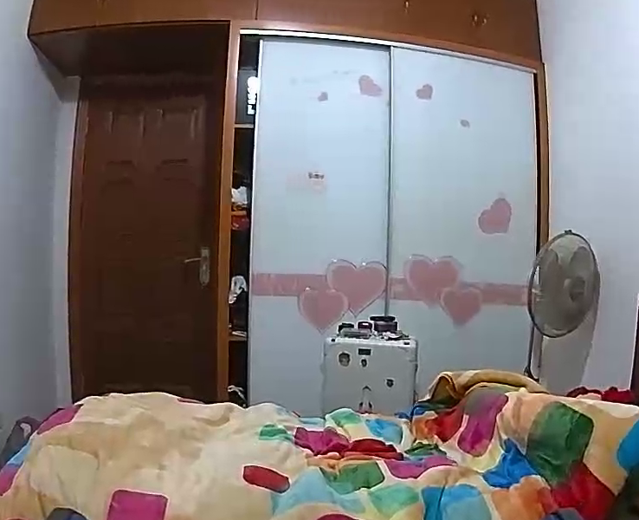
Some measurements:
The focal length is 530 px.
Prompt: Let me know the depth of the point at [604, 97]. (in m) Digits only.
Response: 1.98

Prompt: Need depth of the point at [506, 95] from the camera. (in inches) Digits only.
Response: 97

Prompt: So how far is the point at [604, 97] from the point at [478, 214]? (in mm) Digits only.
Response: 825

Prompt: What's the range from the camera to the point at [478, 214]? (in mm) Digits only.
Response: 2432

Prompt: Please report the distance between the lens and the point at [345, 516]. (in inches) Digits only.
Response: 27

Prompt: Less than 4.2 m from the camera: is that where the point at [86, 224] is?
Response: Yes

